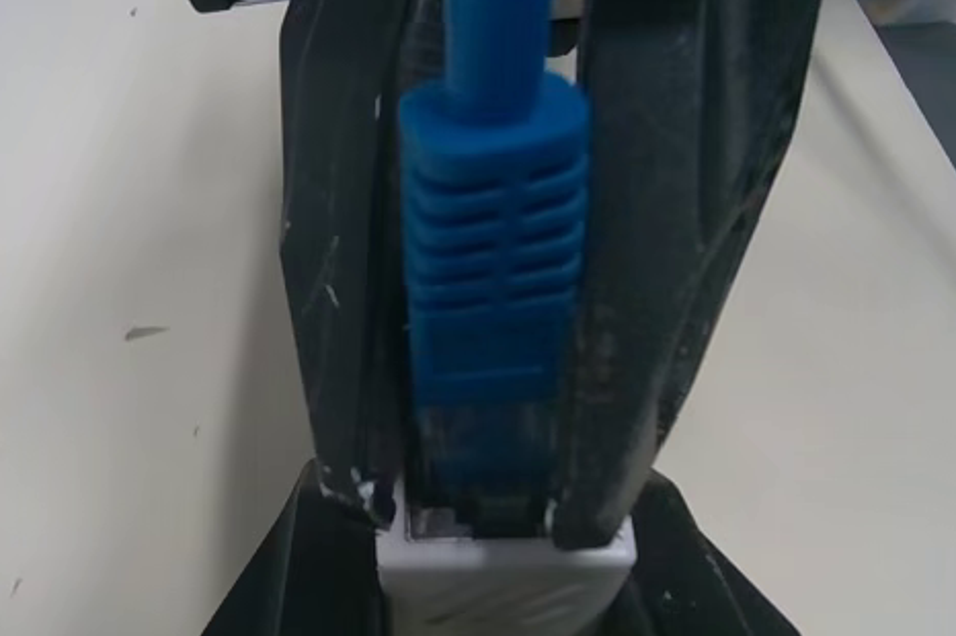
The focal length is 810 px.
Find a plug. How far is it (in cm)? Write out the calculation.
Pixel: (493, 241)
Edge pixels: (401, 201), (587, 201)
Size in the image = 587 - 401 = 186 px
Actual size ~ 1.3 cm
Distance = focal length * actual size / size in the image = 810 * 1.3 / 186 = 5.7 cm
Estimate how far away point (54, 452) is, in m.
0.13
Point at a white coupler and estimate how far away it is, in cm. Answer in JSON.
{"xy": [501, 600], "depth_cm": 6.8}
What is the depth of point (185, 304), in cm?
14.8
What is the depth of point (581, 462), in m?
0.06
